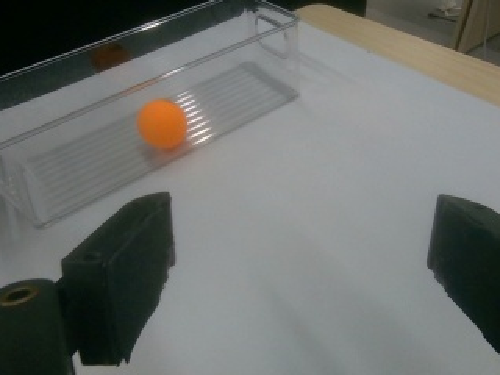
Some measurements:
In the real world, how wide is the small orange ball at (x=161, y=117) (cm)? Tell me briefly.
Somewhere near 3.7 centimeters.

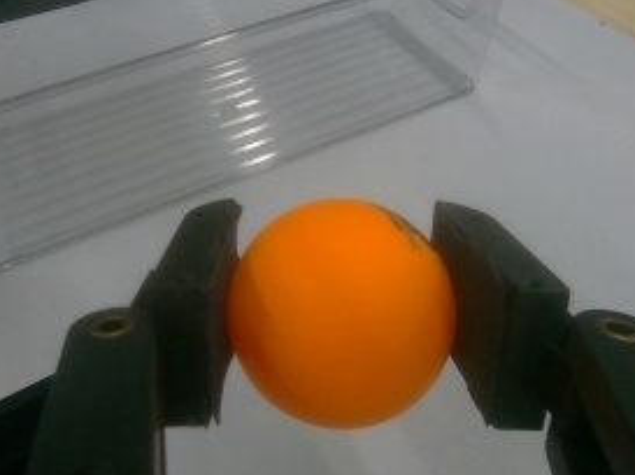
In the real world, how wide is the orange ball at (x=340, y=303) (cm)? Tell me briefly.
Somewhere near 3.7 centimeters.

